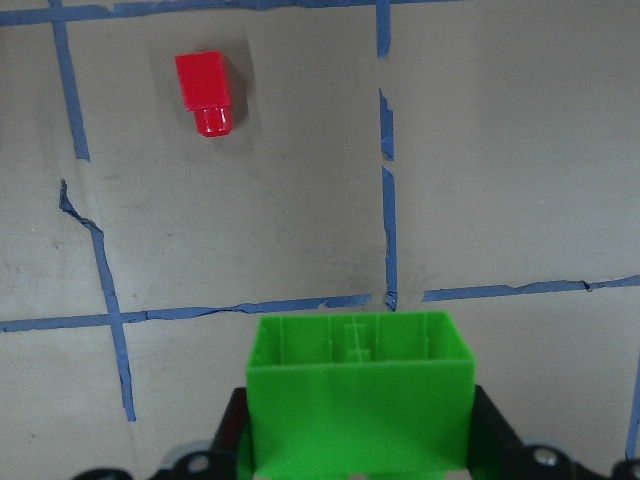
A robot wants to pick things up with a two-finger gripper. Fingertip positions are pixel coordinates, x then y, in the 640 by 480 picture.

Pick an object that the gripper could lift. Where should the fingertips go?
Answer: [[175, 102], [247, 91]]

